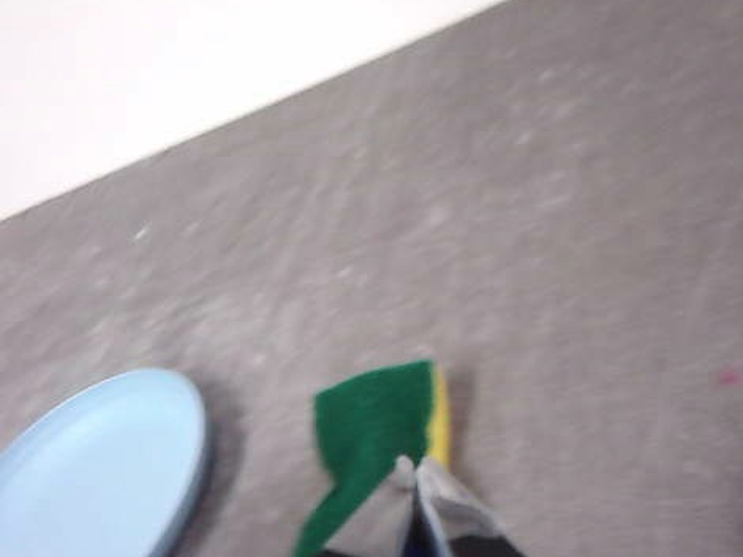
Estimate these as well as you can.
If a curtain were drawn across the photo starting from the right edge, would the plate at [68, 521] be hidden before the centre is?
no
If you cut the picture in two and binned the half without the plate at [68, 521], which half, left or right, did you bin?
right
